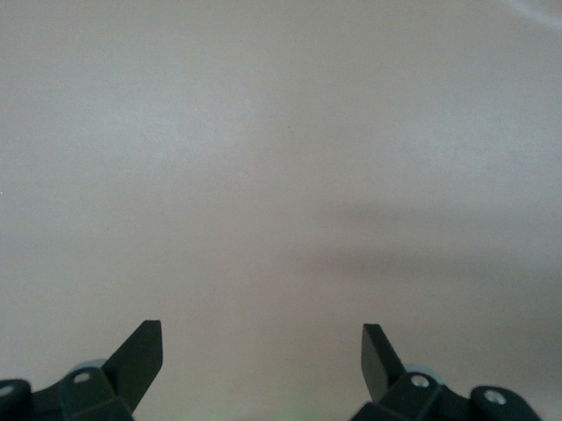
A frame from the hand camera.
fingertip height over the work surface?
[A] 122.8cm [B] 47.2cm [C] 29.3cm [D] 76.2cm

[B] 47.2cm

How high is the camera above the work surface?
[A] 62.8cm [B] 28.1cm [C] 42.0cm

[A] 62.8cm

